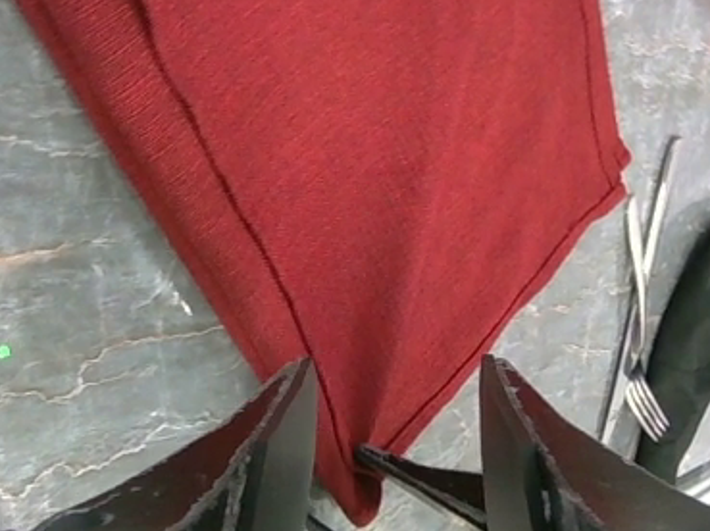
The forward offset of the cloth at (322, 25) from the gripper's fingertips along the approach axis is 133 mm.
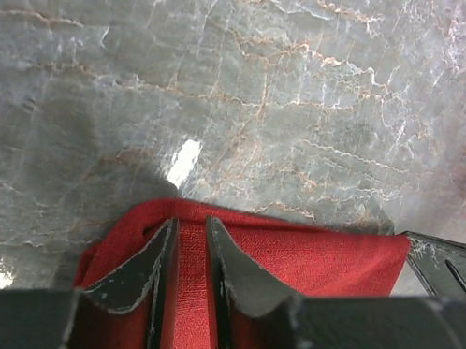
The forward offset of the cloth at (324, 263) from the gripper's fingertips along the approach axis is 20 mm.
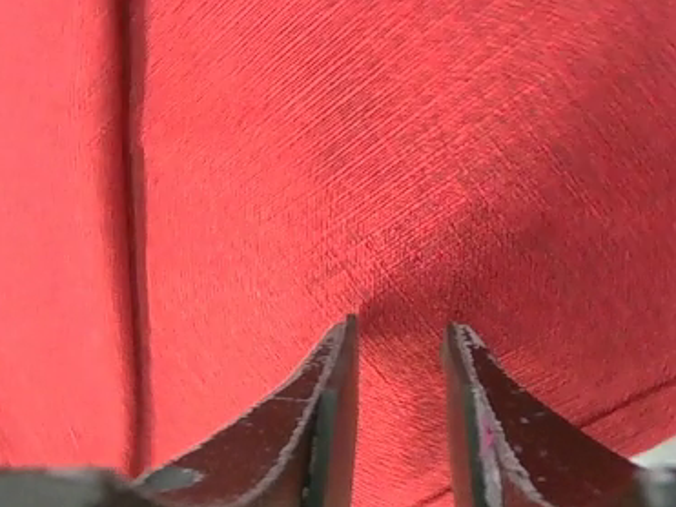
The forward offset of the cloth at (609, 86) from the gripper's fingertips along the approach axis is 24 mm.
